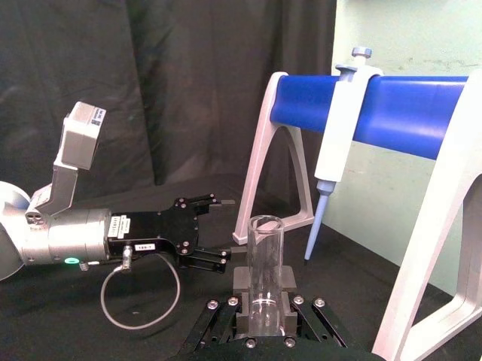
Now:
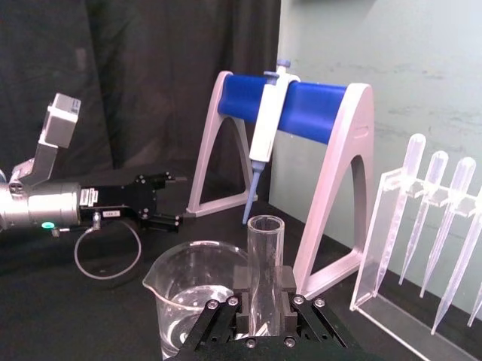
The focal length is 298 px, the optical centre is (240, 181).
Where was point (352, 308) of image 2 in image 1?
out of view
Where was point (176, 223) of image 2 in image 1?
[223, 261]
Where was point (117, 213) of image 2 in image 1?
[152, 246]
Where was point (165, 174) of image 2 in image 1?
[209, 197]
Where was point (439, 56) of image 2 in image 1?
out of view
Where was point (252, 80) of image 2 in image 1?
[314, 80]
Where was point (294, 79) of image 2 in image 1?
[376, 73]
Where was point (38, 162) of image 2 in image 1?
[57, 187]
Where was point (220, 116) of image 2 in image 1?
[273, 125]
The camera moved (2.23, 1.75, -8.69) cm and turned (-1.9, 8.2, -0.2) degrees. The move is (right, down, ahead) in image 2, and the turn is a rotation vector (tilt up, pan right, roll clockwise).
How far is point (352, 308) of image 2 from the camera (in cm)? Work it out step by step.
In image 1: out of view, so can't triangulate
Depth by eye ≈ 38.0 cm
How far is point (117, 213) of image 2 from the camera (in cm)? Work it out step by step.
In image 1: (152, 246)
Lens distortion: small
Corrected for the turn = (152, 246) rotated by (1.9, -8.2, 0.2) degrees = (104, 239)
Shift in y = 239 - 213 = 26 px
Pixels from centre = 239 - 181 = 58 px
Depth = (focal length × move down - pixels from centre × move ahead) / shift = (298 × 1.75 - 58 × (-8.69)) / 26 = (521.5 - (-504.02)) / 26 = 1025.52 / 26 = 39.4 cm
